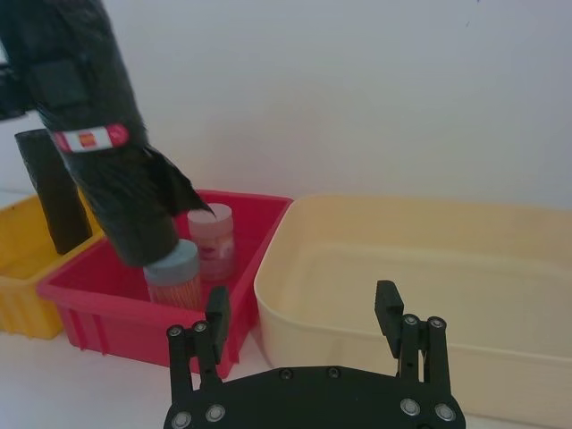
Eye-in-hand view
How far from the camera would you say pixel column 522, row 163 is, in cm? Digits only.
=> 45.6
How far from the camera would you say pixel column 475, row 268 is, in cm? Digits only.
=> 43.8
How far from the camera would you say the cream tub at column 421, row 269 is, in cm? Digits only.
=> 43.8
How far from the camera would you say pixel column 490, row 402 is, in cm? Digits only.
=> 24.3
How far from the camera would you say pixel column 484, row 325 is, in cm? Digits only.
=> 35.0
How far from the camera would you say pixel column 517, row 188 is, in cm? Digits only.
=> 47.0
